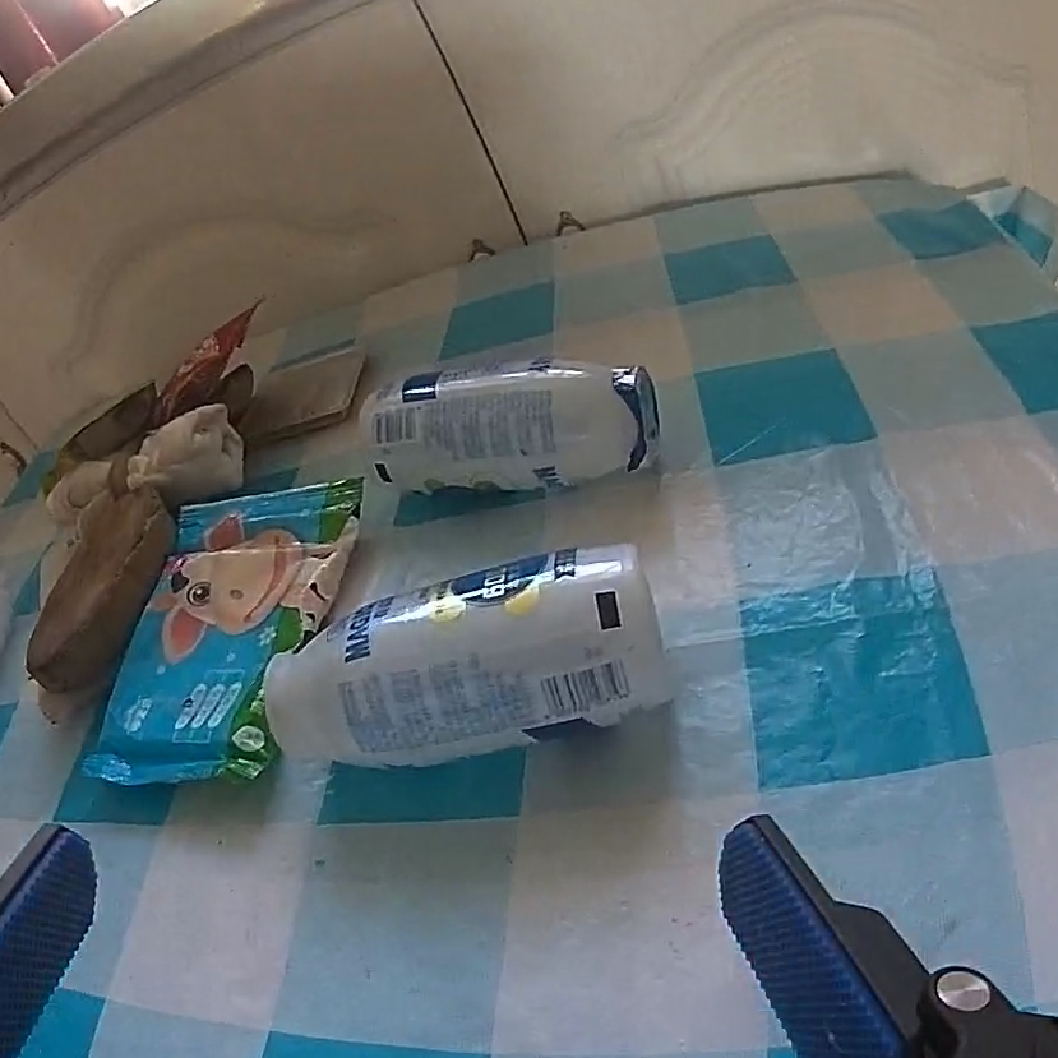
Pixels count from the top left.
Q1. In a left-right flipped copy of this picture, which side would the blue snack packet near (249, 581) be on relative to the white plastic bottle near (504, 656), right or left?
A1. right

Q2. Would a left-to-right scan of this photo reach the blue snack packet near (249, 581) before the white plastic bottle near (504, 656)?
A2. yes

